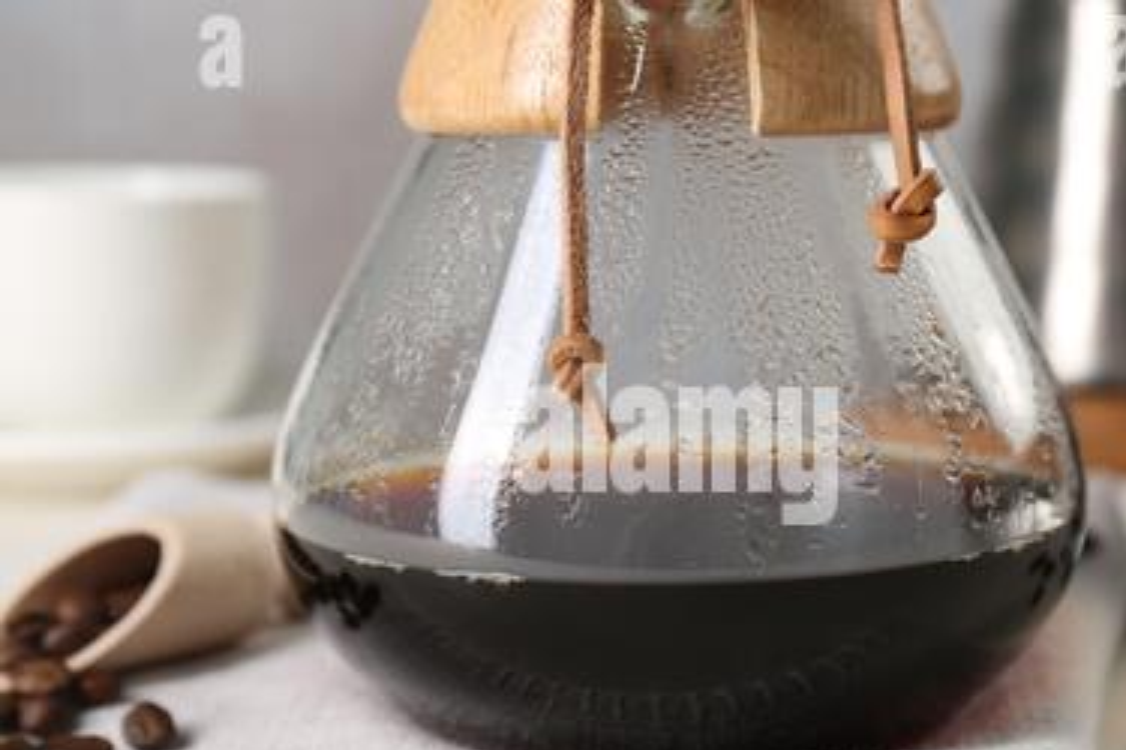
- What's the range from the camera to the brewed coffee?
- 55.9 centimeters
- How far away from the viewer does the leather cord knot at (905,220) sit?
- 56.0 centimeters
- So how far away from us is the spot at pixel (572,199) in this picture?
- 56.2 centimeters
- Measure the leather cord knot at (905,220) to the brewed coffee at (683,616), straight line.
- 7.1 centimeters
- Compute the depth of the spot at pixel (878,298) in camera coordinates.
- 58.4 centimeters
